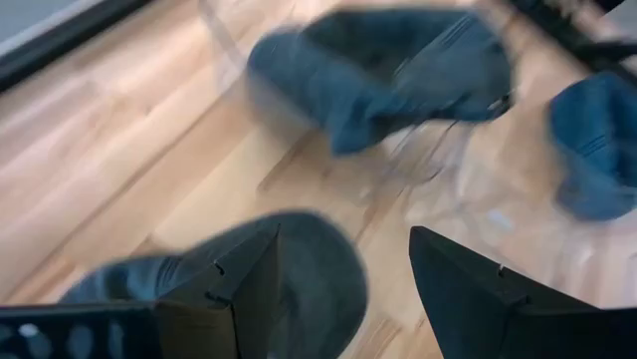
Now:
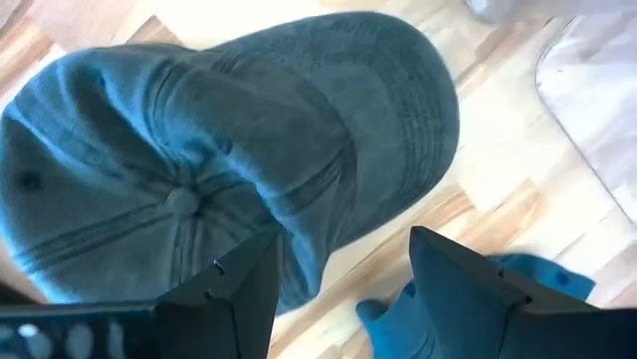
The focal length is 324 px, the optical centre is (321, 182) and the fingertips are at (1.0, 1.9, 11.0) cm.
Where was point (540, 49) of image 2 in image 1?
[400, 210]
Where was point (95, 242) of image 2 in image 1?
out of view
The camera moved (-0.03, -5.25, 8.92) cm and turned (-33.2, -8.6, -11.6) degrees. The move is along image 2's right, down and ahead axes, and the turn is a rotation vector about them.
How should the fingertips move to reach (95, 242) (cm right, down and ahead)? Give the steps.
Same point in image 1: out of view, so can't triangulate
Estimated depth ≈ 14.6 cm
Right of the camera = (x − centre x) × depth / focal length = (95 − 321) × 14.6 / 324 = -10.2 cm
Down from the camera = (y − centre y) × depth / focal length = (242 − 182) × 14.6 / 324 = 2.7 cm
Offset = (right, down, depth) − fingertips = (-10.2, 2.7, 14.6) − (1.0, 1.9, 11.0) = (-11.2, 0.8, 3.6) cm
Between the fingers? no
